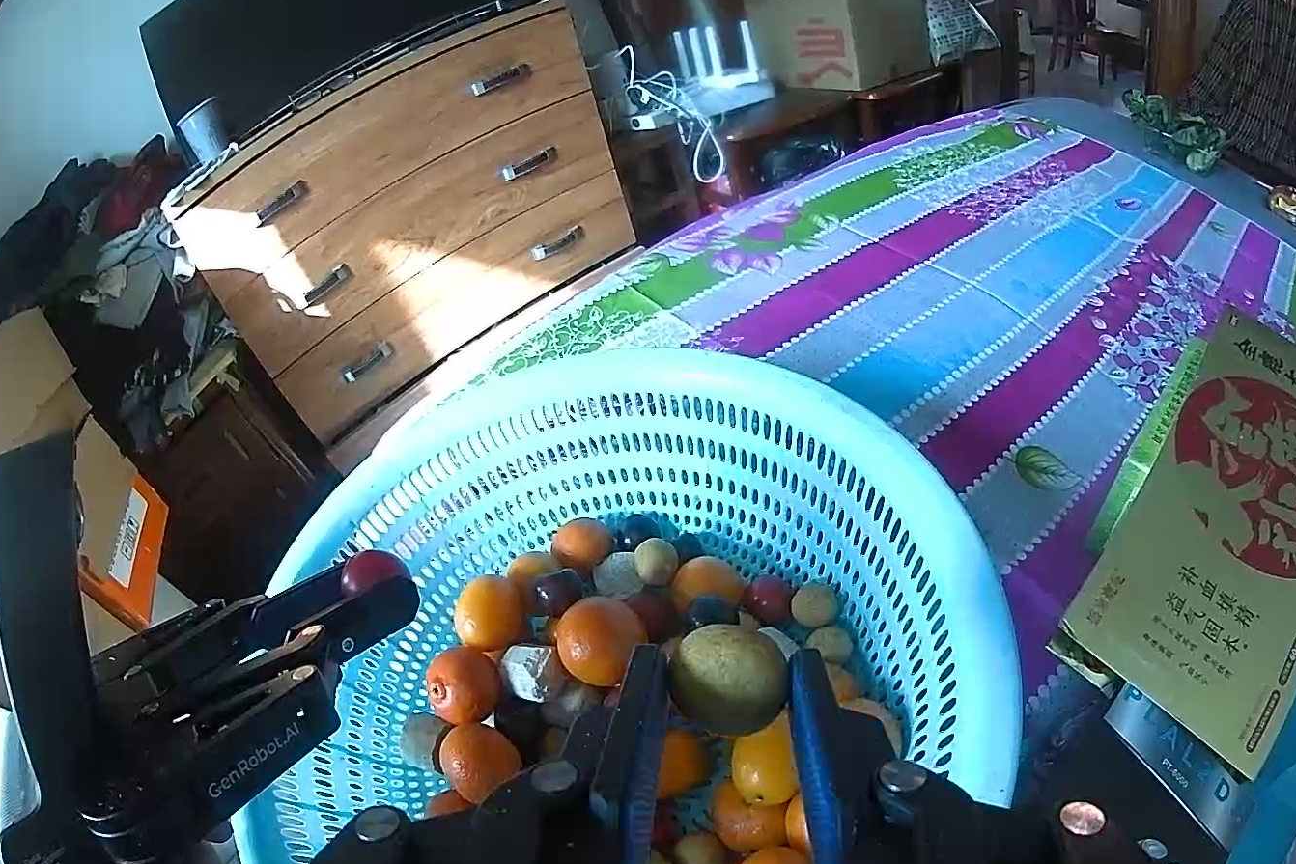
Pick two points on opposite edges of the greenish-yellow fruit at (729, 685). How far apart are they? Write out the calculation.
True span: about 2.3 cm
Edges: (729, 623), (729, 737)
Span in pixels = 737 - 623 = 114 px
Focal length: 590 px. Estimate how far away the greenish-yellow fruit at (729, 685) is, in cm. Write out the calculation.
Distance = focal length * true span / span in pixels = 590 * 2.3 / 114 = 11.9 cm
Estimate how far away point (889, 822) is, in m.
0.071
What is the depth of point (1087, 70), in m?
2.576
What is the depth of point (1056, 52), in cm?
249.4
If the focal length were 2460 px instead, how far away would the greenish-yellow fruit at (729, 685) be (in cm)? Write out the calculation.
Distance = focal length * true span / span in pixels = 2460 * 2.3 / 114 = 49.6 cm
